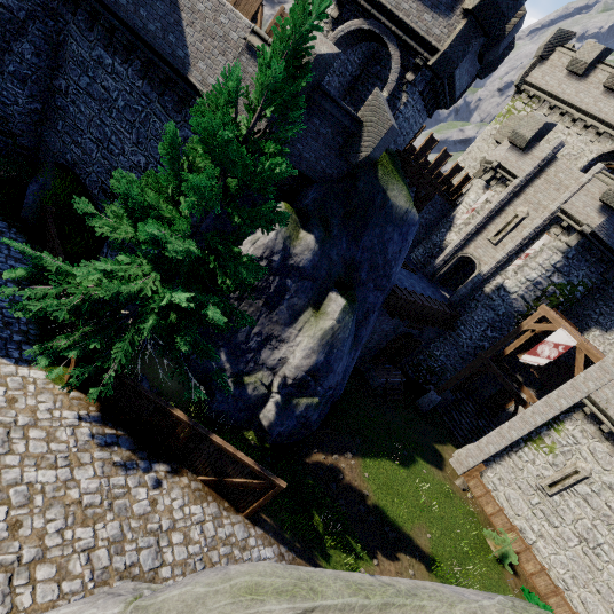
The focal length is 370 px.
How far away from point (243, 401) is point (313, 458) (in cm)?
418

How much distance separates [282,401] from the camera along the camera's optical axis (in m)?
14.3

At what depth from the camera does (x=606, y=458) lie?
17.5 meters

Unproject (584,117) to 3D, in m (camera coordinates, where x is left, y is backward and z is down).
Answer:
(-18.85, -25.26, -12.83)

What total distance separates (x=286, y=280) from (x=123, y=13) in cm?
1104

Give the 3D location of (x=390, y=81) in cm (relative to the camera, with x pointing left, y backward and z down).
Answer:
(-323, -1450, -875)

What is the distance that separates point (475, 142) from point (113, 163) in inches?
1089

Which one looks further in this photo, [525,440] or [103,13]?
[525,440]

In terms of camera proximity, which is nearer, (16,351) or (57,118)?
(16,351)

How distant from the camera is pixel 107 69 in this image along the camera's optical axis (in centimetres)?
1458

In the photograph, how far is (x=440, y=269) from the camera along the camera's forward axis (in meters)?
26.6

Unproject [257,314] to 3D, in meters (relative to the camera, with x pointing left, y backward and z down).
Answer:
(1.83, -13.45, 0.29)

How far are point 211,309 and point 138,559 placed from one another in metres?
5.48

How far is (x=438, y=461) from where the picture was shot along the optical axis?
69.5ft

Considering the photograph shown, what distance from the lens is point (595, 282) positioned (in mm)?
22461

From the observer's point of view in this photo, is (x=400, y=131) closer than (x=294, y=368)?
No

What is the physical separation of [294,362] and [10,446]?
8.69m

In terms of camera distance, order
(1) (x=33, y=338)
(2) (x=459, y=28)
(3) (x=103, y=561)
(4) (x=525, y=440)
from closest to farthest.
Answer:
(3) (x=103, y=561), (1) (x=33, y=338), (2) (x=459, y=28), (4) (x=525, y=440)

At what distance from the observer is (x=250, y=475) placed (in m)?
9.86

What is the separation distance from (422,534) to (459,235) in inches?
737

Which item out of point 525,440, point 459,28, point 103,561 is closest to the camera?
point 103,561

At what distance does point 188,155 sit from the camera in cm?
819

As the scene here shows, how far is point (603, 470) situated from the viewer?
1754 cm
